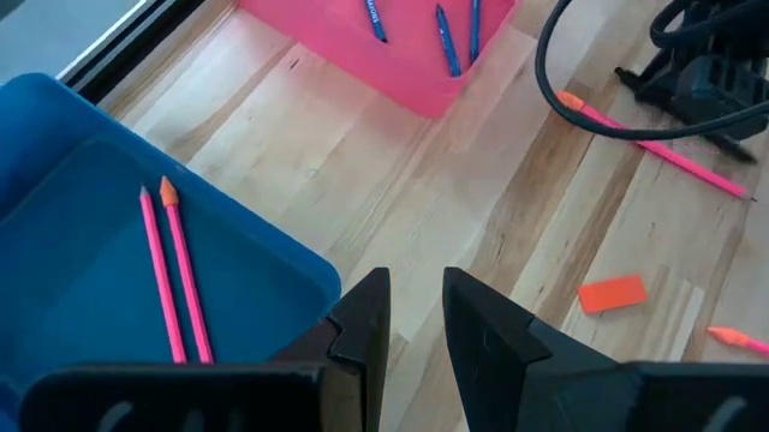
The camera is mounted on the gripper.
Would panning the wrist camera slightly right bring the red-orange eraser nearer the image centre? yes
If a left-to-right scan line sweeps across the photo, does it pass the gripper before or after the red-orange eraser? before
